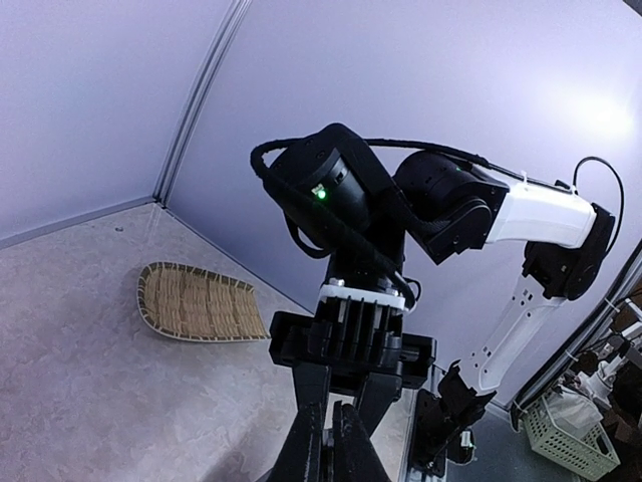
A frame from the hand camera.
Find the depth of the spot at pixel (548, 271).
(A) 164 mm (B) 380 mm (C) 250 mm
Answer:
(B) 380 mm
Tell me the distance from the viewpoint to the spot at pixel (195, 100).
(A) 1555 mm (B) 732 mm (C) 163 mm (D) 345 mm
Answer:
(B) 732 mm
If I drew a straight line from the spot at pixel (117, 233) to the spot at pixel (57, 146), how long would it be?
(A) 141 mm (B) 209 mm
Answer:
(B) 209 mm
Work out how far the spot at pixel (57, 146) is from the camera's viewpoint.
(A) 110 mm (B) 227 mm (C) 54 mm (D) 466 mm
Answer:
(D) 466 mm
